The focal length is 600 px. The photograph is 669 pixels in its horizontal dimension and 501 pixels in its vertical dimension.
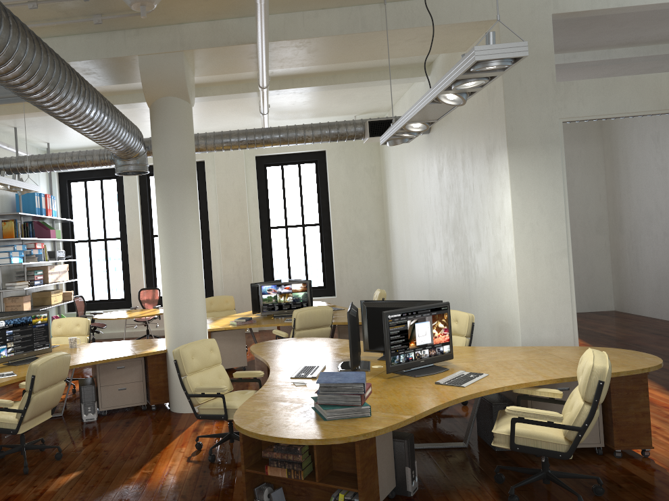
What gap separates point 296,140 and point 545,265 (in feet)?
13.8

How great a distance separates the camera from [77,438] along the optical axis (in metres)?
5.90

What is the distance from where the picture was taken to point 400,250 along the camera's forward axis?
1240 cm

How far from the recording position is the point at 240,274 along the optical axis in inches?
520

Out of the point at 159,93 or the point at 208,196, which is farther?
the point at 208,196

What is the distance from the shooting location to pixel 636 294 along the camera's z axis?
13513 millimetres

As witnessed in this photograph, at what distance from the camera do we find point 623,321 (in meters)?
12.8

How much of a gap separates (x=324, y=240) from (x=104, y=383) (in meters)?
7.73

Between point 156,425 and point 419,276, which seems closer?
point 156,425

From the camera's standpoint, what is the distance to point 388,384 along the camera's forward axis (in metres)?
4.88

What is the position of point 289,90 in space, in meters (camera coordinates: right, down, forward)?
(-0.70, -2.50, 9.42)

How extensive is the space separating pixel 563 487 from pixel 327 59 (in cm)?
528

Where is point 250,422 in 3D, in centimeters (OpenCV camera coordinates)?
(-55, 113, 391)

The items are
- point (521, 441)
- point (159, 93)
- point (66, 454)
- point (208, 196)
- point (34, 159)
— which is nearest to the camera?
point (521, 441)

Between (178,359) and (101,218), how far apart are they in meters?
14.7

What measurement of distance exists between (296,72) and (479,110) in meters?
2.80

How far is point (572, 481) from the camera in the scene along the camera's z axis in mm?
4874

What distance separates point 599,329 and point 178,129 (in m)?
8.66

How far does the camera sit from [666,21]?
879 centimetres

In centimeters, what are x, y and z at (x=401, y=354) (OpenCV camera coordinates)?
(53, 85, 514)

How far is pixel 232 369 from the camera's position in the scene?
9229mm

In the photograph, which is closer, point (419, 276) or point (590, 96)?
point (590, 96)

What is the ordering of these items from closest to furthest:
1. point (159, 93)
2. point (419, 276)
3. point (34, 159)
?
1. point (159, 93)
2. point (34, 159)
3. point (419, 276)
